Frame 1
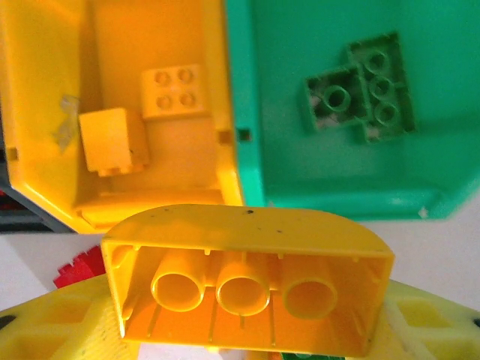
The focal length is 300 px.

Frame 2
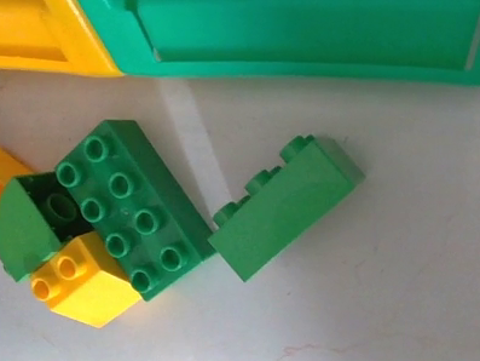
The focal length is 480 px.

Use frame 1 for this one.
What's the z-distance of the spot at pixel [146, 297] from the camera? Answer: 0.074 m
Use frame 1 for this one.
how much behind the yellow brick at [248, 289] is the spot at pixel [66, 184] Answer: 0.109 m
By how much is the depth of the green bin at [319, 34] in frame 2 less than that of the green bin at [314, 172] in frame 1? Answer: 0.081 m
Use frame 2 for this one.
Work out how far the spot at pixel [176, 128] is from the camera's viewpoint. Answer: 0.191 m
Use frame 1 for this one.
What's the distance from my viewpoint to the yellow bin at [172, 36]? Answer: 0.212 m
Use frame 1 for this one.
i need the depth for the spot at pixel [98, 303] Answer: 0.071 m
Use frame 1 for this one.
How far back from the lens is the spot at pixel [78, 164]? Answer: 0.195 m
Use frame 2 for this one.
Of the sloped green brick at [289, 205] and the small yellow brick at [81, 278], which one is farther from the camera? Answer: the small yellow brick
